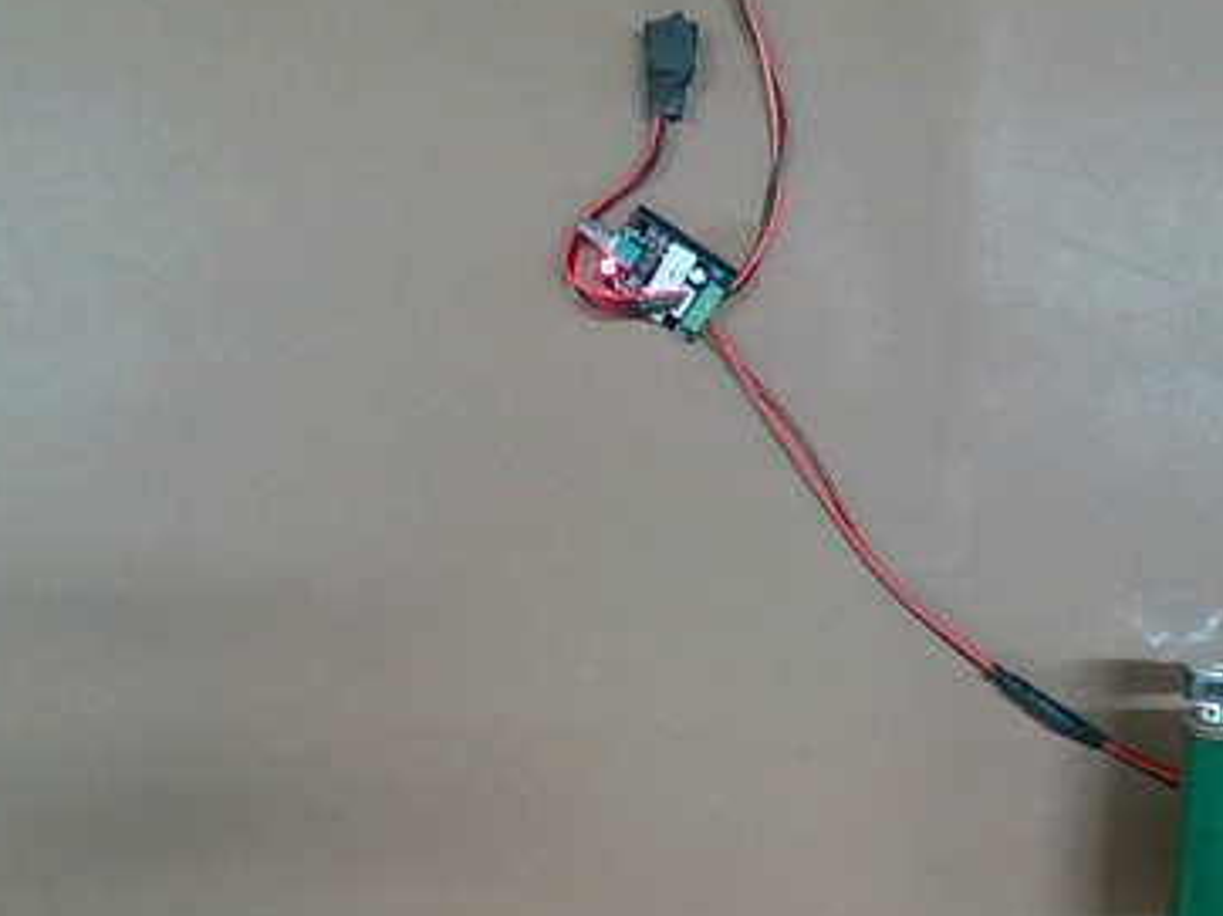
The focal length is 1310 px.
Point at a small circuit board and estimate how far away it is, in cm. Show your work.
Position in the image: (660, 268)
Opposite edges: (611, 237), (714, 308)
Apparent size = sqrt((714 - 611)^2 + (308 - 237)^2) = 125 px
Actual size: about 5.0 cm
Distance = focal length * actual size / apparent size = 1310 * 5.0 / 125 = 52.4 cm
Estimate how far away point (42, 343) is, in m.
0.545
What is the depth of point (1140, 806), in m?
0.584
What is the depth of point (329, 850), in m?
0.586
